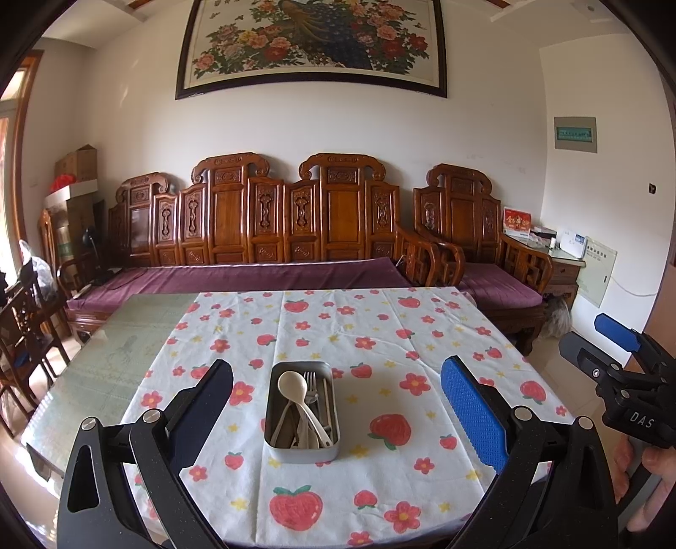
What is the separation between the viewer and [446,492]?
297 millimetres

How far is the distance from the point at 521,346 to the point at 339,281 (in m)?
1.205

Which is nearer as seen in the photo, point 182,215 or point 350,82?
point 350,82

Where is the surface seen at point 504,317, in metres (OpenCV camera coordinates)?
(0.849, 0.154, 1.119)

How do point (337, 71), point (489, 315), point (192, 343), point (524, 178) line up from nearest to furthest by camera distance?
point (192, 343)
point (489, 315)
point (337, 71)
point (524, 178)

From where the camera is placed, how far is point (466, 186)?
152.8 centimetres

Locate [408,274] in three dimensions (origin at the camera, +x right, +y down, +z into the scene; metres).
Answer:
(0.379, -0.070, 1.348)

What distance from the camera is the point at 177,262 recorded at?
4.847 ft

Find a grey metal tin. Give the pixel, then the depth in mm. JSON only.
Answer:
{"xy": [302, 451], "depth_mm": 339}

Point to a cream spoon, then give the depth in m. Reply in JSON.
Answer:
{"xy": [292, 387], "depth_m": 0.471}

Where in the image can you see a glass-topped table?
(118, 350)

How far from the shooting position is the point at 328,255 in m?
1.563

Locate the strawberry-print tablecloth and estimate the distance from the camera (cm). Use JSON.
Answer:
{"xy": [380, 338], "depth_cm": 69.9}

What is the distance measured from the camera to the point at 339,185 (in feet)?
4.861

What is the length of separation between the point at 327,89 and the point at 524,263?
5.414ft

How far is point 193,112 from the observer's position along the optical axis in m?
1.222

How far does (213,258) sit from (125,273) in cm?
68.9

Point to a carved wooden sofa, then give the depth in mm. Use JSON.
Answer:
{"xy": [270, 236], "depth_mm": 1507}

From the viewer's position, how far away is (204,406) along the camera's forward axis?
0.084 meters

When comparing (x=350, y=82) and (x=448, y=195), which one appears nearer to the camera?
(x=350, y=82)

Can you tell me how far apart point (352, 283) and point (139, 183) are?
162.9 cm

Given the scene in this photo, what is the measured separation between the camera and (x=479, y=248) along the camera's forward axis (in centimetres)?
161.5
